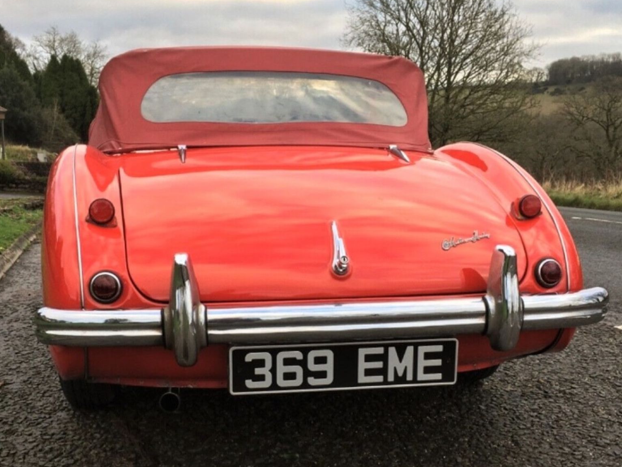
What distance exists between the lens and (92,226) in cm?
217

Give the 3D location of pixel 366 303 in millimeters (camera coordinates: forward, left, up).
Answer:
(2015, -173, -221)

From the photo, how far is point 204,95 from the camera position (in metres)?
3.24

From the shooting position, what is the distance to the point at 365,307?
6.56ft

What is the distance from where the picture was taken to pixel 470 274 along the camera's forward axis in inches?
85.3

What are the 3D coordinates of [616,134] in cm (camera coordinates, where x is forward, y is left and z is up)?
(3541, -1662, 540)

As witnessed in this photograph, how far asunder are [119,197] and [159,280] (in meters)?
0.47

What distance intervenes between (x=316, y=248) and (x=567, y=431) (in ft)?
4.33

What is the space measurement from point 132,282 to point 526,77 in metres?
28.1

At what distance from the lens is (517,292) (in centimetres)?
207

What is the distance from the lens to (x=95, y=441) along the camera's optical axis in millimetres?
2404

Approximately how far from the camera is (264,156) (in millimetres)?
2854

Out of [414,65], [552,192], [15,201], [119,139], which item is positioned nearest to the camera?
[119,139]

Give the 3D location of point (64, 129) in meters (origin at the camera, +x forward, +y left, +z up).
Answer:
(50.02, 19.11, 8.03)

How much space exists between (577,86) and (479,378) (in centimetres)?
4005

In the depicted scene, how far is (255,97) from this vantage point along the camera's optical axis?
331cm

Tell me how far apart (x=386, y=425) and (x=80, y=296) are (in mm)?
1318

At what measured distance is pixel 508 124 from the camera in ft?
91.2

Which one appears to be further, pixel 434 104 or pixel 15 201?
pixel 434 104

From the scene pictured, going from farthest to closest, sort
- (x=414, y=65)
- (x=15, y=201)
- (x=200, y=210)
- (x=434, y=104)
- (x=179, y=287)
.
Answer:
1. (x=434, y=104)
2. (x=15, y=201)
3. (x=414, y=65)
4. (x=200, y=210)
5. (x=179, y=287)

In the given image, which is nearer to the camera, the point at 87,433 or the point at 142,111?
the point at 87,433

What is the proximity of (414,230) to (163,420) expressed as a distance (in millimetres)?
1285

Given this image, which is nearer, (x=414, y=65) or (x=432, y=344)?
(x=432, y=344)
